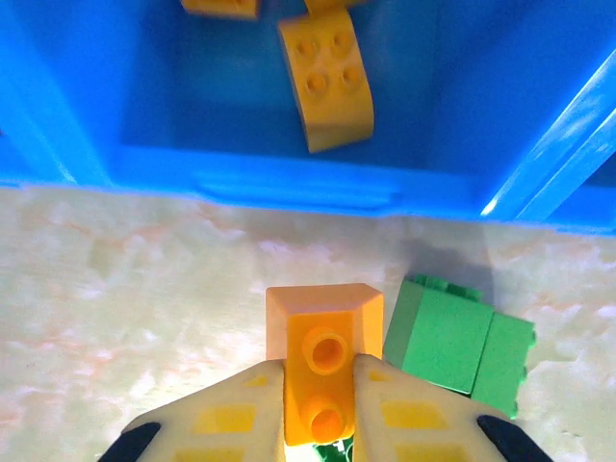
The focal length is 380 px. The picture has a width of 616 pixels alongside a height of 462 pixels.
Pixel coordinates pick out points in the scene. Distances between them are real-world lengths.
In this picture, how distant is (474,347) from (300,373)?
0.336 feet

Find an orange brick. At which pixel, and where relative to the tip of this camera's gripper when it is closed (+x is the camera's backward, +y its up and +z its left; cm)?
[323,322], offset (0.5, 1.5, -0.1)

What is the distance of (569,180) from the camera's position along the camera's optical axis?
0.115m

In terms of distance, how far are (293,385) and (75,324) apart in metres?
0.146

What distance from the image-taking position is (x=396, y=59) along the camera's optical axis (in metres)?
0.186

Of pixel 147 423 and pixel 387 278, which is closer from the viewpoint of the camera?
pixel 147 423

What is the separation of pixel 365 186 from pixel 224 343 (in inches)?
4.22

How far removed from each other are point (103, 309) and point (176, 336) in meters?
0.038

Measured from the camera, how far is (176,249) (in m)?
0.184

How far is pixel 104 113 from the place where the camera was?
11.8 centimetres

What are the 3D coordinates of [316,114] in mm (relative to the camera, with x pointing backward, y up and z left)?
(-166, 52, -2)

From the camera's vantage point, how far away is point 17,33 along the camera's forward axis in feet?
0.274

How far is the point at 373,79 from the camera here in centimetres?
18.6

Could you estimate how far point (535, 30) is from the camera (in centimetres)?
10.9

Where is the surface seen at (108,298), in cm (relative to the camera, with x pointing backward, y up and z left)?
(-18.2, -3.3, 9.9)

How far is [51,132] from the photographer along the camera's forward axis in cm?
10.7

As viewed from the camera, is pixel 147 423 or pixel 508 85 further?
pixel 508 85

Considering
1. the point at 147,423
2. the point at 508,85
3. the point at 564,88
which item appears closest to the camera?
the point at 147,423
